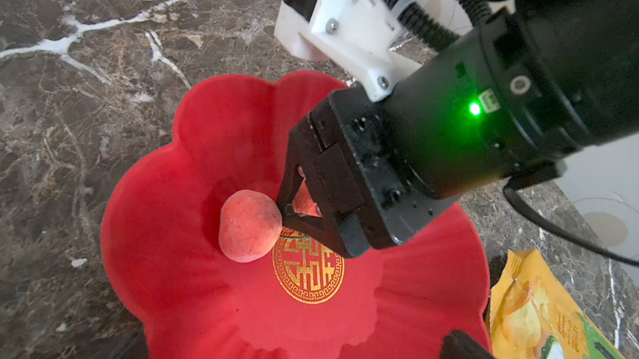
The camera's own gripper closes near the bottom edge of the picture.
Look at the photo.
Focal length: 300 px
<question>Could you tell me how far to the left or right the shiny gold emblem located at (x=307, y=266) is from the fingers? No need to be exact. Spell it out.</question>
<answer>Right by one centimetre</answer>
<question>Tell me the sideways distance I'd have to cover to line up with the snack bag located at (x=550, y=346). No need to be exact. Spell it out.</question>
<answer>Right by twenty-two centimetres</answer>
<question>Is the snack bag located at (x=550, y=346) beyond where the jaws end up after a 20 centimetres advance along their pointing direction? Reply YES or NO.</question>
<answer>NO</answer>
